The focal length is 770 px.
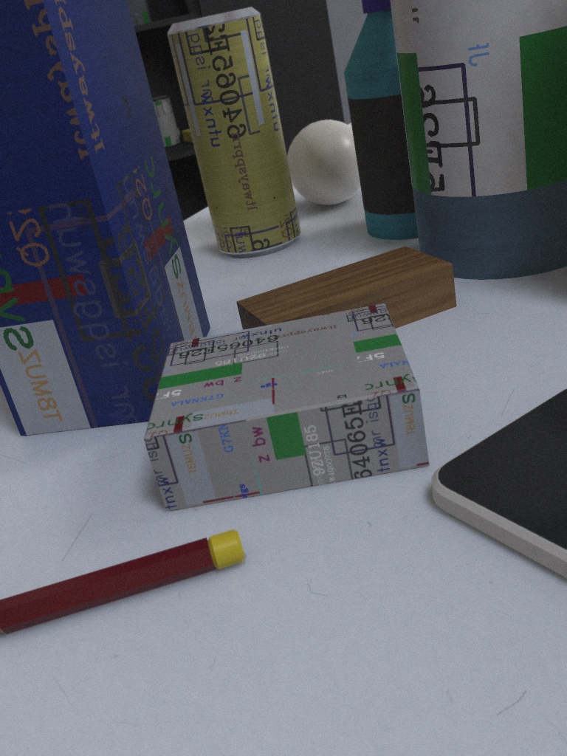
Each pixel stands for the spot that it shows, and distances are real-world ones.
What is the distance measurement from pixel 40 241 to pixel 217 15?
0.21 metres

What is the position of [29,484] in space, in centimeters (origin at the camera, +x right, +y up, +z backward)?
(-9.0, -3.8, -27.2)

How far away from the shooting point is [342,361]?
9.73 inches

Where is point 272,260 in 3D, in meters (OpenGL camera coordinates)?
(-0.006, 0.069, -0.453)

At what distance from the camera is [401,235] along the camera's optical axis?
1.441ft

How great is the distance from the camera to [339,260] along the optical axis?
1.408 feet

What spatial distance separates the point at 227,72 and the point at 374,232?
12.1cm

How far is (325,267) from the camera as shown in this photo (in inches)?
16.63

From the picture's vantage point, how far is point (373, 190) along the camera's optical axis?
1.434ft

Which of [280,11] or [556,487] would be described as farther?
[280,11]

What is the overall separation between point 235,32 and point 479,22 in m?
0.15

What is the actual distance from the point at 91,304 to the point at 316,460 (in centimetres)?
10.4

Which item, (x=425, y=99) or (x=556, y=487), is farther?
(x=425, y=99)

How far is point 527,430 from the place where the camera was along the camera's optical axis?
22.7 cm

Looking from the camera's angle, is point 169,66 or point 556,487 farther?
point 169,66

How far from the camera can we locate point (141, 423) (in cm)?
29.8

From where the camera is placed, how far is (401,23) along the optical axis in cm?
33.7
